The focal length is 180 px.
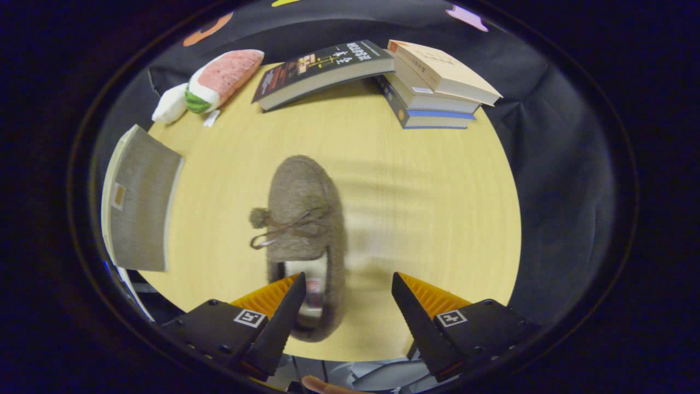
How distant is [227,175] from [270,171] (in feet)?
0.271

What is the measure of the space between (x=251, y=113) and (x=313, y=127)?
0.519 ft

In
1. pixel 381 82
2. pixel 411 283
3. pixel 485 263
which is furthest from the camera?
pixel 381 82

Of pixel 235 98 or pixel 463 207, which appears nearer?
pixel 463 207

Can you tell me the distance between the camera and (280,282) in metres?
0.117

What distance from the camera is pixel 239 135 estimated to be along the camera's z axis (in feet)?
0.841

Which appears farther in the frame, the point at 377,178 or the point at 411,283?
the point at 377,178

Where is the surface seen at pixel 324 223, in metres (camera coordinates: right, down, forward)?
(-0.028, 0.024, 0.157)

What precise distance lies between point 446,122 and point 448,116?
0.019 meters

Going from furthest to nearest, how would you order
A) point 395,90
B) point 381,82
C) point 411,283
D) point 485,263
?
point 381,82, point 395,90, point 485,263, point 411,283

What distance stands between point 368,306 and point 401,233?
0.384 ft

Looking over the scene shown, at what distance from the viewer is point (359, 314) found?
17.6 cm

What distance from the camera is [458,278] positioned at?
7.84 inches

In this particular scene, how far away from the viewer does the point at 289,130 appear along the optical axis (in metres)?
0.264

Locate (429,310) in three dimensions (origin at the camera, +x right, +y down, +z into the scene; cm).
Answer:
(4.4, 7.5, 7.8)

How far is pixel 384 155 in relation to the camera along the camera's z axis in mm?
259

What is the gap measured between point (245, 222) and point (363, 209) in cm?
16.5

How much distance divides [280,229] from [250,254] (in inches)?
4.00

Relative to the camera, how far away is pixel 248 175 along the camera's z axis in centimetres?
23.2

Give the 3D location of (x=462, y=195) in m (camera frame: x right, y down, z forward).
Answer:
(0.174, -0.008, 0.248)

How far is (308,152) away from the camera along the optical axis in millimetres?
251

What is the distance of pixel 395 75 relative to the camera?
0.744ft
